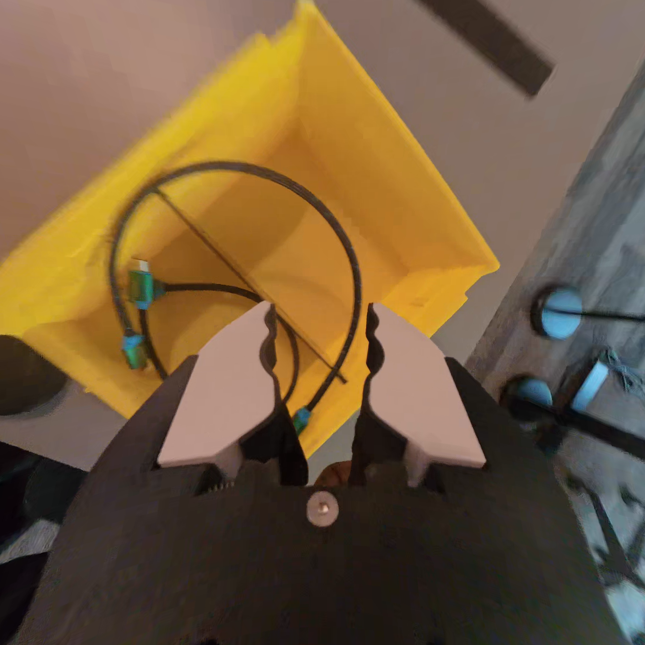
Q: So how far away from us is pixel 218,3 in this picture? A rough figure will do.
A: 0.24 metres
Q: How far into the scene is pixel 404,368, counting from the camera? A rough figure will do.
A: 0.09 metres
Q: Taking 0.37 metres as the threshold, is pixel 420,182 beyond it from the camera?
A: No
Q: How far from pixel 255,154 is pixel 153,299? A rough figure will do.
A: 0.16 metres
Q: Tell me the distance from the viewpoint to pixel 408,367. A rough figure will do.
A: 0.09 metres
Q: Between pixel 408,367 and pixel 218,3, what's the distance? A rough figure will do.
A: 0.36 metres
Q: What's the range from the camera to pixel 366,148? A rough figure will do.
A: 0.21 metres
